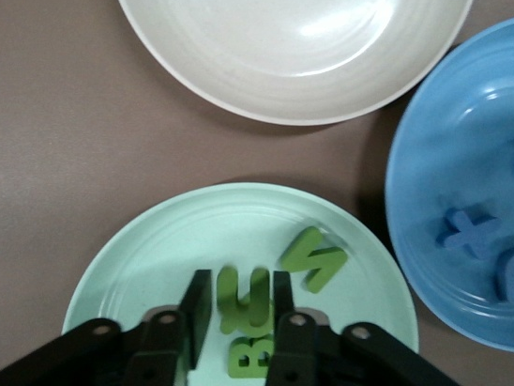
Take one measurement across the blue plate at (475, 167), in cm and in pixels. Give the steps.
Physical size ≈ 17.1 cm
Opposite edges: (473, 37), (473, 338)
Size in the image = 338 - 37 = 301 px
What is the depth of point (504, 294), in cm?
22.9
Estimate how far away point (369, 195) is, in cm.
22.6
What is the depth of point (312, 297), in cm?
22.2
